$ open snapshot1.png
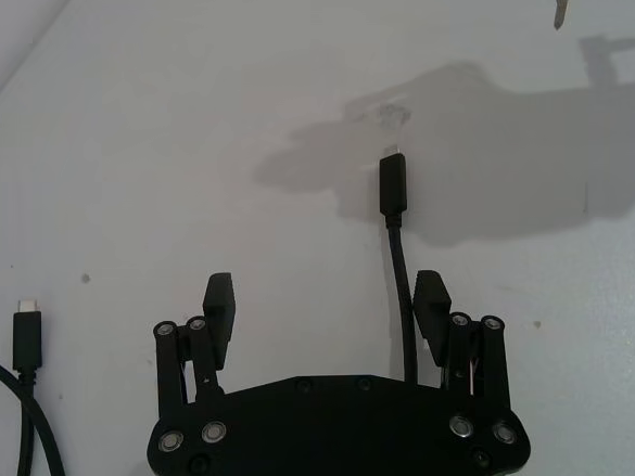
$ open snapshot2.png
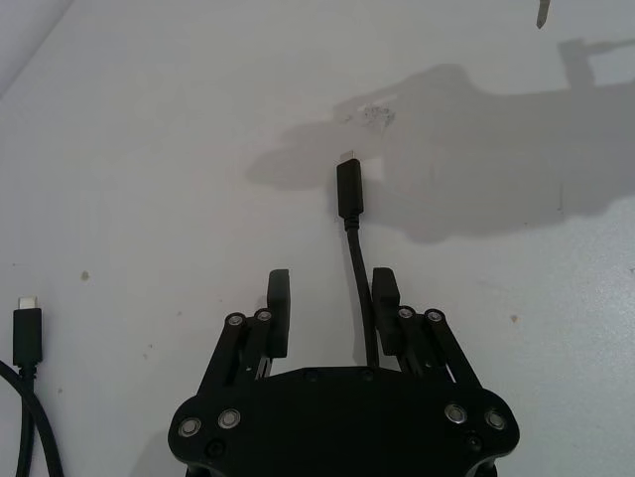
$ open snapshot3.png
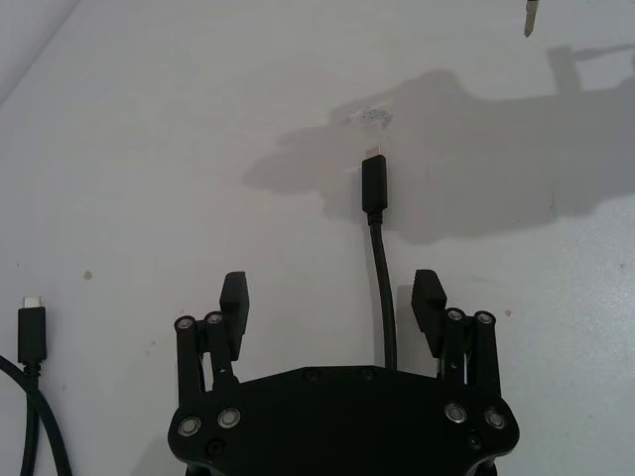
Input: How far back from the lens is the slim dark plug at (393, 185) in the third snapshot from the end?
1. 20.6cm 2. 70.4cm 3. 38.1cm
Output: 1.
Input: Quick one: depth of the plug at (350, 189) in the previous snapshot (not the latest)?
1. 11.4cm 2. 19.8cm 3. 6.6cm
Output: 2.
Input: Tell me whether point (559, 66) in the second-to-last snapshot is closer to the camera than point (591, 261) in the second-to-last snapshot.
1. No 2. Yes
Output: 1.
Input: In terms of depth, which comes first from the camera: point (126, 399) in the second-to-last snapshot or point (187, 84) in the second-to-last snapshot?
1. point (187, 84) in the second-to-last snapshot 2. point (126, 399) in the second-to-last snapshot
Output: 2.
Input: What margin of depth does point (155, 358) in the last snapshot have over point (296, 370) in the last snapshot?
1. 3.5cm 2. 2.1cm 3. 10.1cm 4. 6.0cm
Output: 3.
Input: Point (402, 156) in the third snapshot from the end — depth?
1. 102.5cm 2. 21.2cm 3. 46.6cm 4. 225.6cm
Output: 2.
